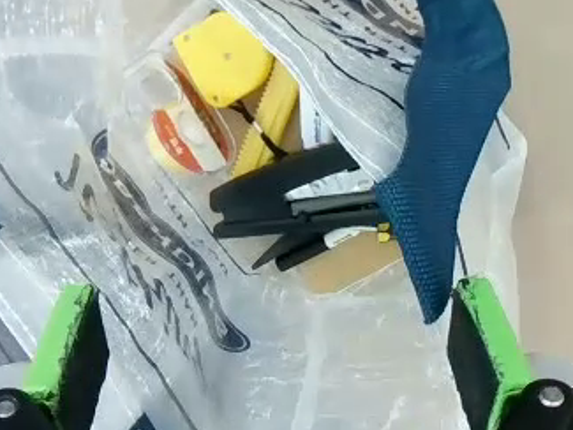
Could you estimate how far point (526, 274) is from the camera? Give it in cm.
43.6 cm
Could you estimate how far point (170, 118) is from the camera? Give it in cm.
43.3 cm
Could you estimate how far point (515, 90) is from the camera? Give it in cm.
41.0 cm
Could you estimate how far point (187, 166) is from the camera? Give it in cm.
43.7 cm
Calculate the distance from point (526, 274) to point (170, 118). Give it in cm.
27.5 cm
